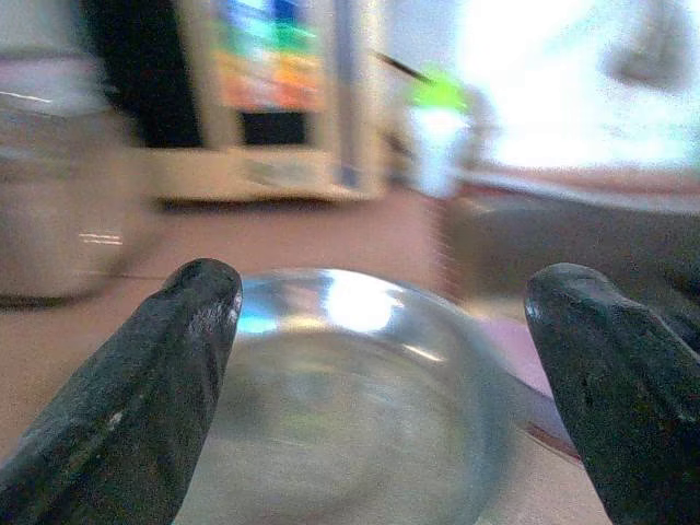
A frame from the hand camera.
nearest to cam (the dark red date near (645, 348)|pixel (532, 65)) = Not visible.
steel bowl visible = Yes.
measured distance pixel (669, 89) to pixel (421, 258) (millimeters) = 399
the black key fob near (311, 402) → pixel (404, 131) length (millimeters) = Not in view.
